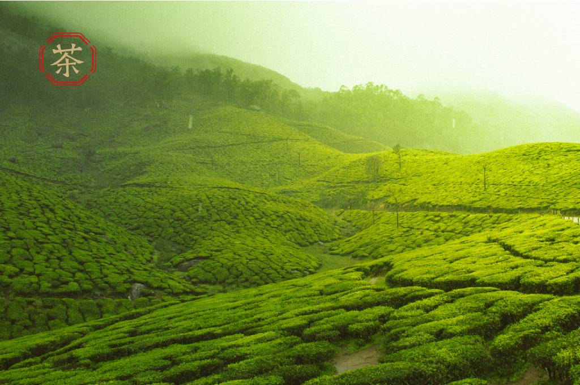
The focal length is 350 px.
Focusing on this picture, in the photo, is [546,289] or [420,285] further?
[420,285]

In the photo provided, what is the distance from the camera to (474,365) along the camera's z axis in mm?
17375

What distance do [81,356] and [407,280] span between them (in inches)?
1088

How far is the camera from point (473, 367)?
17312 mm

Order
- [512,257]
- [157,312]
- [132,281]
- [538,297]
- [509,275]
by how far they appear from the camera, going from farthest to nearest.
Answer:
1. [132,281]
2. [157,312]
3. [512,257]
4. [509,275]
5. [538,297]

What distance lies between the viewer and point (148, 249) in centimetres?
6519

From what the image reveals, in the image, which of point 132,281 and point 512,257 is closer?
point 512,257

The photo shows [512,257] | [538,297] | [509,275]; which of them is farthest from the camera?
[512,257]

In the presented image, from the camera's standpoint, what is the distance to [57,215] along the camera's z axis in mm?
61250

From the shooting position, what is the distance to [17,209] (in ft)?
189

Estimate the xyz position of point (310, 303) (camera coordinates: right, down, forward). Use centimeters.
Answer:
(185, 996, 3177)

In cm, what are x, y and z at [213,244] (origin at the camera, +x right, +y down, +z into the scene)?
(-1458, 996, 6744)

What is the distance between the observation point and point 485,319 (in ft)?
67.8

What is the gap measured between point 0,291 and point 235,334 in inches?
1161

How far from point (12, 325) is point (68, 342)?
9136 mm

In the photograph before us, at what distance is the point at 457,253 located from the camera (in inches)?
1496

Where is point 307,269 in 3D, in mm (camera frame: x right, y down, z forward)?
(2940, 13159, 60406)

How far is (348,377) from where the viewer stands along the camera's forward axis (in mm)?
17531

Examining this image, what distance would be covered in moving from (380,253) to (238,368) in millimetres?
44790

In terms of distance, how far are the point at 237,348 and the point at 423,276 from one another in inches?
694

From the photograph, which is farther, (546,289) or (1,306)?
(1,306)

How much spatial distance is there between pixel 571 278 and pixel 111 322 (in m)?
41.3

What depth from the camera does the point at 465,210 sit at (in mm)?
73438
